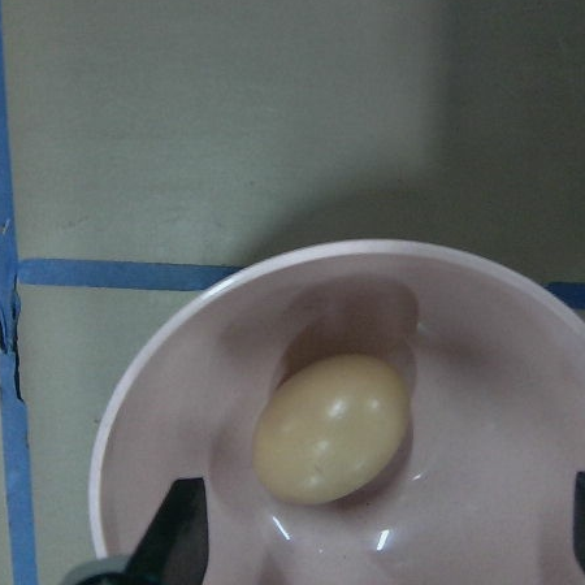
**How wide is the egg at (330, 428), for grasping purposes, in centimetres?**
5.6

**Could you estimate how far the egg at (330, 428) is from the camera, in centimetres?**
18.9

